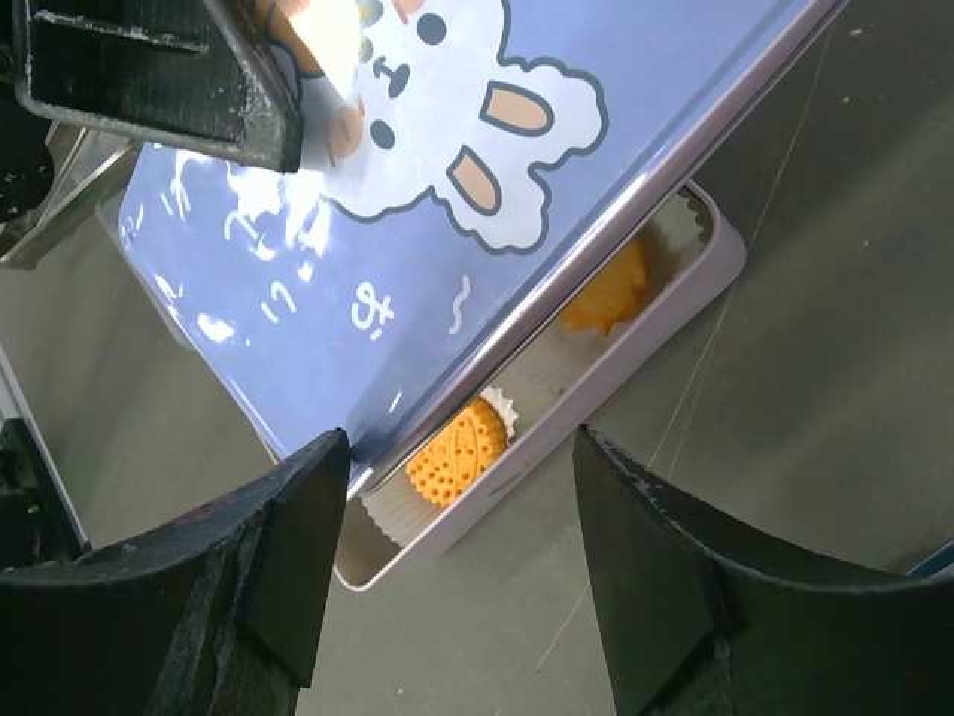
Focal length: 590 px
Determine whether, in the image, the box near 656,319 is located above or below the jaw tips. above
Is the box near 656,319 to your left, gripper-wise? nope
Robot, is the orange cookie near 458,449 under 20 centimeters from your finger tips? yep
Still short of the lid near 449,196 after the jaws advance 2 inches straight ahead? nope
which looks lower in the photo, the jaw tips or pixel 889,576 pixel 889,576
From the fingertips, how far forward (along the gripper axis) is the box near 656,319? 0.045 meters
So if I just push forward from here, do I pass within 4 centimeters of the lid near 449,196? nope
